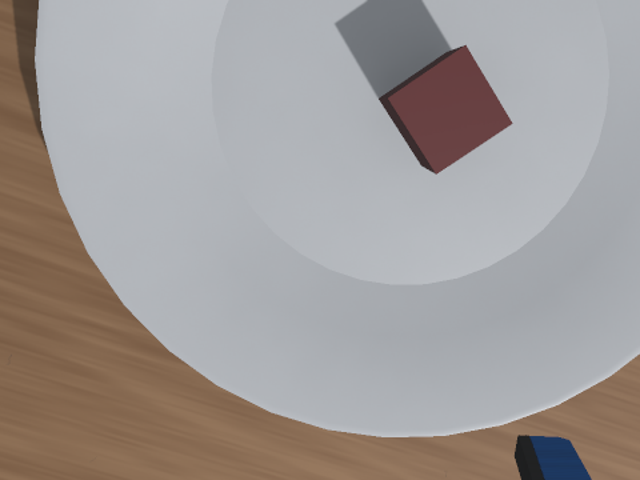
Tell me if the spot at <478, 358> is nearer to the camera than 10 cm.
no
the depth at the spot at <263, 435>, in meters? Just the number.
0.266
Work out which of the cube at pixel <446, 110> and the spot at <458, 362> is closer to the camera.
cube at pixel <446, 110>
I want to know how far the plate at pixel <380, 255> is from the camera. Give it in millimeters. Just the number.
247
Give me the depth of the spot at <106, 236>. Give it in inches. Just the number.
8.9
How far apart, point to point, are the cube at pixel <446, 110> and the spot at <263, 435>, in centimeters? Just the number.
15.0
